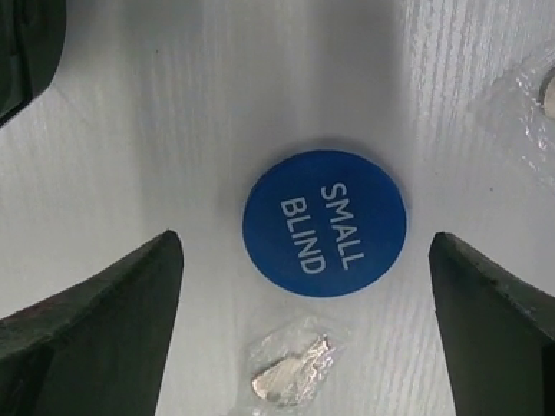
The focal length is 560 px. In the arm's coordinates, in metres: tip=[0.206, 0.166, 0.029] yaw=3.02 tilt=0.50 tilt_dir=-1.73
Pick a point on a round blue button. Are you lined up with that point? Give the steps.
Round blue button: at (326, 214)
Spot straight below the gripper: (306, 216)
Gap right in the image: about 0.006 m
Gap up in the image: about 0.001 m
Image right, in the arm's axes = (cos(yaw), sin(yaw)) = (cos(3.02), sin(3.02)) = (-0.993, 0.121)
Image up, in the arm's axes = (-sin(yaw), cos(yaw)) = (-0.121, -0.993)
Move = gap right * image right + gap up * image up = 0.006 * (-0.993, 0.121) + 0.001 * (-0.121, -0.993) = (-0.006, 0.000) m
New position = tip + move = (0.206, 0.166) + (-0.006, 0.000) = (0.200, 0.166) m
Distance to move = sqrt((-0.006)^2 + 0.000^2) = 0.006 m
Lined up (within 0.02 m)? 0.006 < 0.02, so yes
